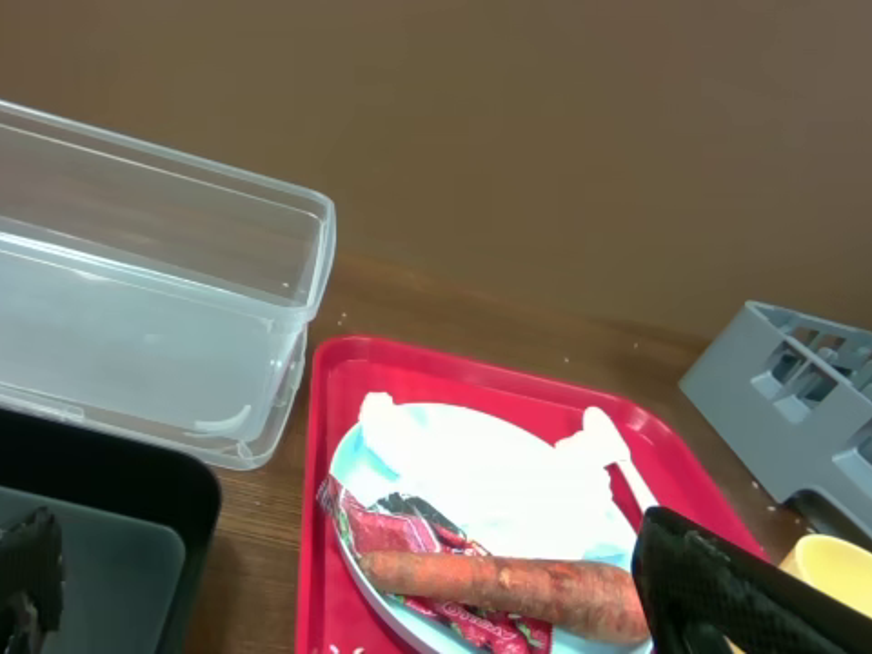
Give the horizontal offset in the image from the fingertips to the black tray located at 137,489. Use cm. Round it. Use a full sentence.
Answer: In the left-right direction, the black tray located at 137,489 is displaced from the claw by 10 cm left.
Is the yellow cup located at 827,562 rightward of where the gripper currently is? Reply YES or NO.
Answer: YES
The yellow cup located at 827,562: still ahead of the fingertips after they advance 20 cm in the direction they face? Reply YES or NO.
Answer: NO
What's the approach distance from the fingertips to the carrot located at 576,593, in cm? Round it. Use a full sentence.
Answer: In the pointing direction, the distance still to close between the jaws and the carrot located at 576,593 is 12 cm.
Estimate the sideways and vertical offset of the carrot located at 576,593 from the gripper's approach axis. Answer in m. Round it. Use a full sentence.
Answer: To center the carrot located at 576,593 on the tool axis, the gripper moves 0.11 m right and 0.16 m down.
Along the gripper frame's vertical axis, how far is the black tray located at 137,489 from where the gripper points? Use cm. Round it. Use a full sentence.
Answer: For the arm to point straight at the black tray located at 137,489, its up/down shift in the gripper's frame is 11 cm down.
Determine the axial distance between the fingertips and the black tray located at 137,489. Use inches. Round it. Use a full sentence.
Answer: The black tray located at 137,489 lies ahead of the gripper tips, along the gripper axis, by 5 in.
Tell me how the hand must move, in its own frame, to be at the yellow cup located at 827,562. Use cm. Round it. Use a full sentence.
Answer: The fingertips will meet the yellow cup located at 827,562 after a gripper-frame move of 23 cm right, 15 cm down and 13 cm forward.
